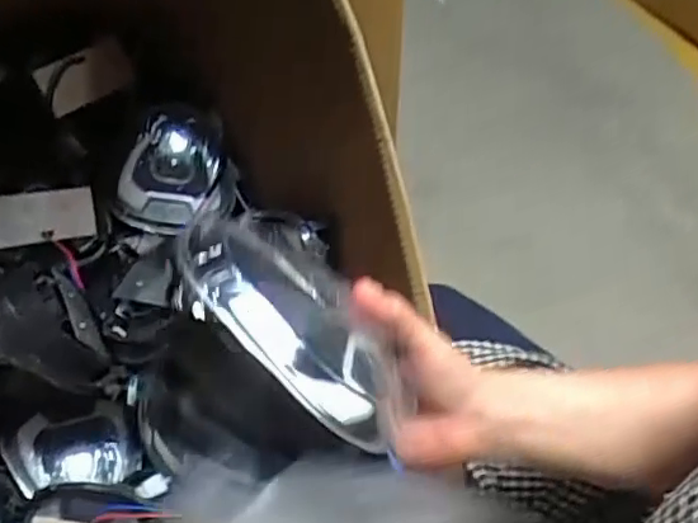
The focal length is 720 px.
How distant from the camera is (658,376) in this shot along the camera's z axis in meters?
0.444

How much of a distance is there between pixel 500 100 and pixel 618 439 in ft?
3.303

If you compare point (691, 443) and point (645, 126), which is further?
point (645, 126)

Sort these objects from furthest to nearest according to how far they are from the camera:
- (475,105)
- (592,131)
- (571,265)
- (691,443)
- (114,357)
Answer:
(571,265)
(592,131)
(475,105)
(114,357)
(691,443)

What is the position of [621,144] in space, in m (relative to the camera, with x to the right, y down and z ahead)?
(0.599, -0.258, 1.578)

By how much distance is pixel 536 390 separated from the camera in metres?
0.443

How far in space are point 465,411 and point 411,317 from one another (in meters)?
0.069

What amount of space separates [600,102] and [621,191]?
0.784 ft

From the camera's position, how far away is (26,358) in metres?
0.639

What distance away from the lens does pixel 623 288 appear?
1.761 metres

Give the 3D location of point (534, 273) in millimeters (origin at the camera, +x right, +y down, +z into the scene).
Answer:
(427, 28, 1647)

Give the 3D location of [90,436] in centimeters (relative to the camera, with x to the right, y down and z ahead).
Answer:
(-28.3, 19.1, 78.6)

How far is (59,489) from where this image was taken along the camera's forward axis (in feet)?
2.253

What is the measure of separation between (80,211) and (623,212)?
4.288ft

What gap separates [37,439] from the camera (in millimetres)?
761

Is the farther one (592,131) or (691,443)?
(592,131)

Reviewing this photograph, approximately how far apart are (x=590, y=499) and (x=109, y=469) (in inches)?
19.76

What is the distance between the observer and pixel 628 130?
5.151 feet

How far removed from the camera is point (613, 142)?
1560 millimetres

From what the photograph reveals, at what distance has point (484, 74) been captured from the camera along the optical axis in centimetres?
128.2

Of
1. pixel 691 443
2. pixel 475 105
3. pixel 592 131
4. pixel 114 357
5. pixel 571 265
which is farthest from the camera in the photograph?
pixel 571 265

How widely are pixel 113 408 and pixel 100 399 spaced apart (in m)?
0.019
